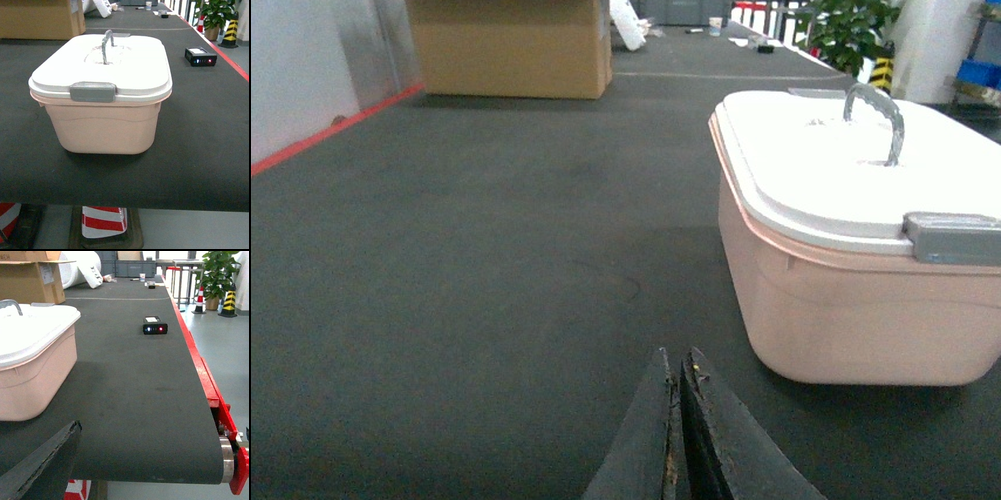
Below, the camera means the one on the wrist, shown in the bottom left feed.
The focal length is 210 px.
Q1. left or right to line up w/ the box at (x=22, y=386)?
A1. Easy: left.

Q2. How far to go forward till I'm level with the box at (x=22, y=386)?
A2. About 217 millimeters.

